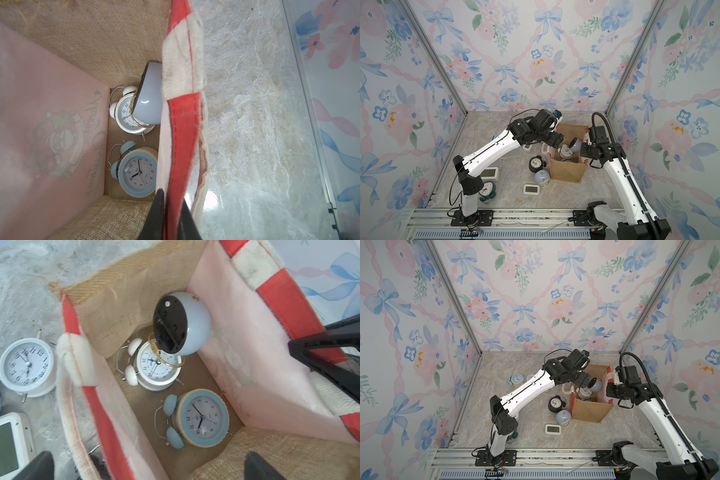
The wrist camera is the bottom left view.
From the fingertips, the distance to the white twin-bell clock at (158, 366) comes to 0.258 metres.
Relative to the jaws, the side-to-side position of the blue-rimmed twin-bell clock at (204, 418) is 0.080 metres to the right.
In the pointing direction, the distance still to close between the jaws and the blue-rimmed twin-bell clock at (204, 418) is 0.183 metres.
